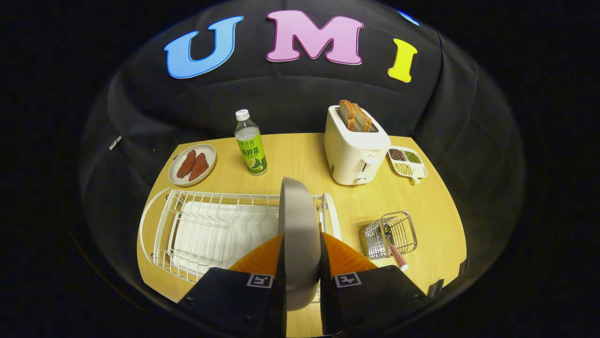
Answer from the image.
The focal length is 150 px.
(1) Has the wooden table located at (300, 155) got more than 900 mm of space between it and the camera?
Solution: nope
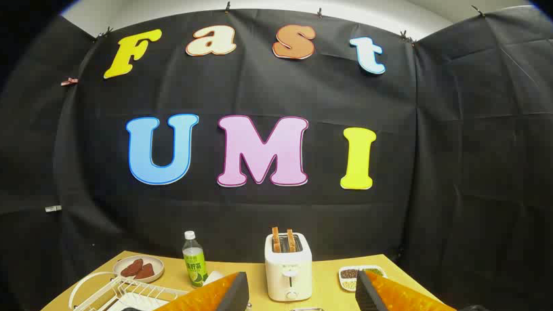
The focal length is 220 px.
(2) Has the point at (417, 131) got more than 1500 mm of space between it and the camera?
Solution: nope
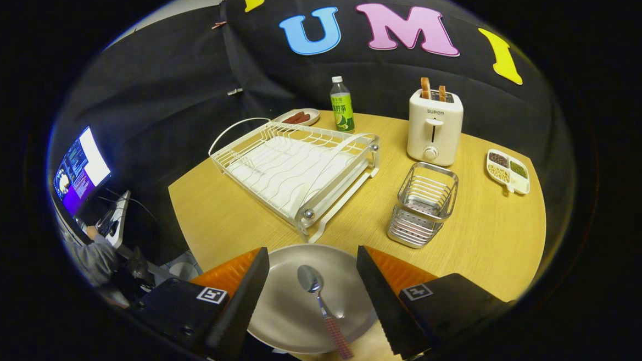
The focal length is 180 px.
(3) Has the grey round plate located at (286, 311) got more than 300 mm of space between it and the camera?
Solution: nope
